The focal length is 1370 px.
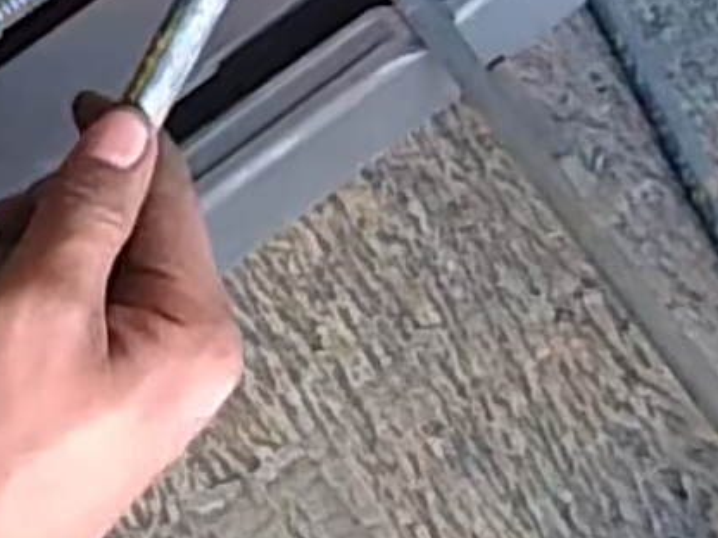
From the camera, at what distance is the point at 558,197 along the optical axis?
0.48 metres

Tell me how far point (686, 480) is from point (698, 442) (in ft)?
0.05

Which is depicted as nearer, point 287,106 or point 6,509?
point 6,509

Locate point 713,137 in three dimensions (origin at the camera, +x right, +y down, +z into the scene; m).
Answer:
(0.138, -0.052, 0.546)

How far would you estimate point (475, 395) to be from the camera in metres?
0.52

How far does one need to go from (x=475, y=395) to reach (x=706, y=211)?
4.53 inches

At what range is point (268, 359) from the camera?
1.711ft

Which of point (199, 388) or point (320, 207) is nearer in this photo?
point (199, 388)

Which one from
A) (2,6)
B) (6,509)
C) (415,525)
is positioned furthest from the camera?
(415,525)

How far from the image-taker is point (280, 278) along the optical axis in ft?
1.73

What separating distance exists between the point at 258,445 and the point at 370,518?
0.05 m

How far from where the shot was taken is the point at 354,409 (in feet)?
1.71

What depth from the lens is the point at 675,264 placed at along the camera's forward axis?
0.53 meters

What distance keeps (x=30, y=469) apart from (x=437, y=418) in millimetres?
248

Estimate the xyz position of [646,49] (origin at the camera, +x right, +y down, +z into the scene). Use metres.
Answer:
(0.114, -0.088, 0.550)

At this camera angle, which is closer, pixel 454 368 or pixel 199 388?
pixel 199 388

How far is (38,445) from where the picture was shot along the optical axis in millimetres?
294

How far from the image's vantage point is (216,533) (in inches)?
20.03

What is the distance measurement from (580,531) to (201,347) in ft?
0.79

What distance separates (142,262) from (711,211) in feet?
0.93

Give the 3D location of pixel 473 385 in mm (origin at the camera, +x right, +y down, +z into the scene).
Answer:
(43, 43, 524)

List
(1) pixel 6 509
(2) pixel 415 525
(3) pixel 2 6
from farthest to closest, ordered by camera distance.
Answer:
(2) pixel 415 525, (3) pixel 2 6, (1) pixel 6 509

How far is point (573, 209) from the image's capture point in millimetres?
475
